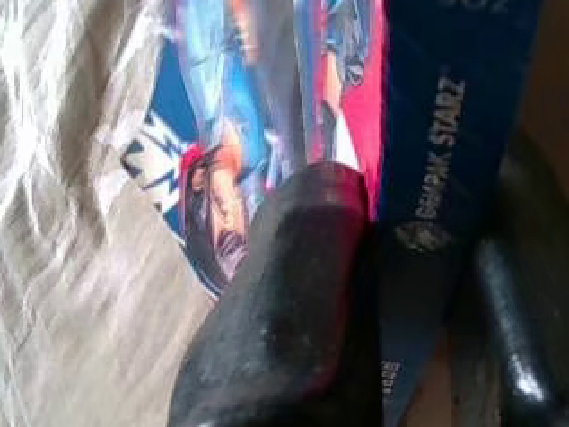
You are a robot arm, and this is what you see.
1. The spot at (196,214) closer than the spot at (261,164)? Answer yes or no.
no
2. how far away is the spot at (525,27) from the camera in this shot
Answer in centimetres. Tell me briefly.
5.7 cm or so.
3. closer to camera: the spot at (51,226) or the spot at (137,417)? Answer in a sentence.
The closer one is the spot at (137,417).
